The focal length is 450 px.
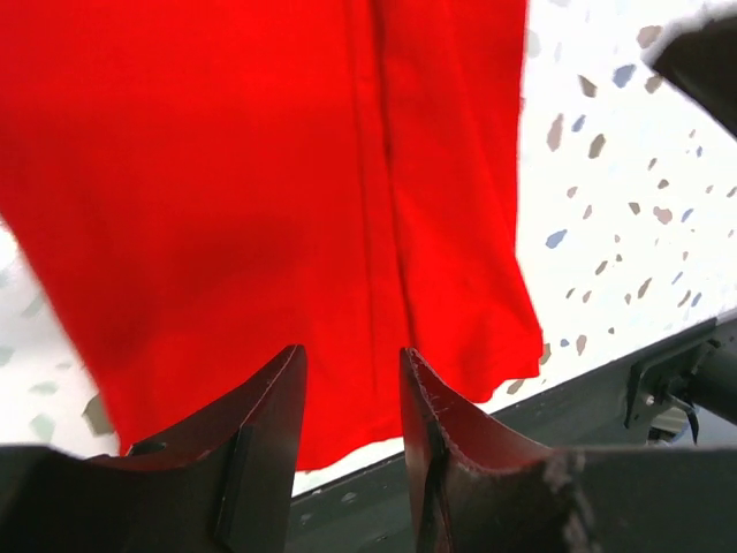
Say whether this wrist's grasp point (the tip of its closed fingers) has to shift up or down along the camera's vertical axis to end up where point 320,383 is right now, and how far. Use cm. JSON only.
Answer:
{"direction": "down", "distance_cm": 2.8}

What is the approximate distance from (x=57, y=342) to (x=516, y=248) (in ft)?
0.763

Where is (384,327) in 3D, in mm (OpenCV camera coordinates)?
(4, 25, 236)

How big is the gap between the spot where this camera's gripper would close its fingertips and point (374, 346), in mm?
90

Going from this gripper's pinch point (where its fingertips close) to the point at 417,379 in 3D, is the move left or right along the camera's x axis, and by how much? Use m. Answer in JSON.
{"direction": "right", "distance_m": 0.018}

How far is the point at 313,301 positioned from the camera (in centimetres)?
21.2

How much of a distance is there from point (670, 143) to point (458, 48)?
200 millimetres

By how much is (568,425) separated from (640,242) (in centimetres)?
15.8

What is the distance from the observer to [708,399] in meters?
0.405

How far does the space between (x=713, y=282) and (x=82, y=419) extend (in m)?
0.497

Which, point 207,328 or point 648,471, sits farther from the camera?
point 207,328

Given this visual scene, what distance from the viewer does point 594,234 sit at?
30.3cm

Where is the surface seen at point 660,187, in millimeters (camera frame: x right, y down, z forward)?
(205, -67, 320)

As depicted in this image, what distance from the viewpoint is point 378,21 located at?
180 millimetres

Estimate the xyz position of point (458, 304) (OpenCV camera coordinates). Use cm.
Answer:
(4.7, 1.4, 25.6)

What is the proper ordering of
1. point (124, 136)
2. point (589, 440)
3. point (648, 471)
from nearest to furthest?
point (648, 471), point (124, 136), point (589, 440)

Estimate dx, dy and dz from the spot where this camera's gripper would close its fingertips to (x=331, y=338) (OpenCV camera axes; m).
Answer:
(-0.014, 0.004, 0.075)

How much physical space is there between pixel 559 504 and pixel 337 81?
0.178m

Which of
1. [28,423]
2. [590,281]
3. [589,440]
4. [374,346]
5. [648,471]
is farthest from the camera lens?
[589,440]

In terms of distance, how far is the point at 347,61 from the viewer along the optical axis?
179mm

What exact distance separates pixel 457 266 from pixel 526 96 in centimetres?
9.6

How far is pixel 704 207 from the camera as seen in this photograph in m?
0.360

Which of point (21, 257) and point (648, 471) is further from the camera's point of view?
point (21, 257)

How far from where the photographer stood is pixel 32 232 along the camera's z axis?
14.9 centimetres

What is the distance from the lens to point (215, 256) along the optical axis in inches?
7.20

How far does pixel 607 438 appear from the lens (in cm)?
41.0

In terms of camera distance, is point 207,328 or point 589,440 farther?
point 589,440
